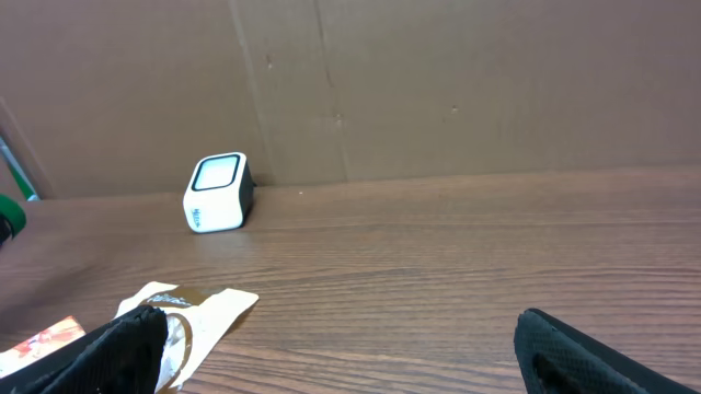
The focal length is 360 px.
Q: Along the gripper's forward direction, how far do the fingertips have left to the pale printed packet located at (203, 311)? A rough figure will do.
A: 23 centimetres
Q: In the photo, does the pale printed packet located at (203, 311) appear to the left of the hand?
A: Yep
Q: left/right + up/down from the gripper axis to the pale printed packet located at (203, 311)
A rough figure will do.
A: 16 centimetres to the left, 21 centimetres down
